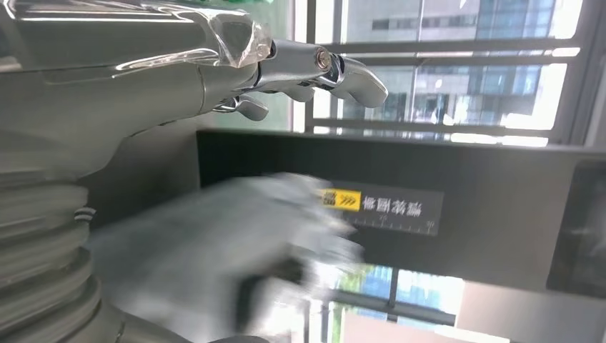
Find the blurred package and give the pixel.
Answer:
[229, 250]

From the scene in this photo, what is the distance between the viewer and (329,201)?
1.168 ft

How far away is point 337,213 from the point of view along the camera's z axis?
355 millimetres
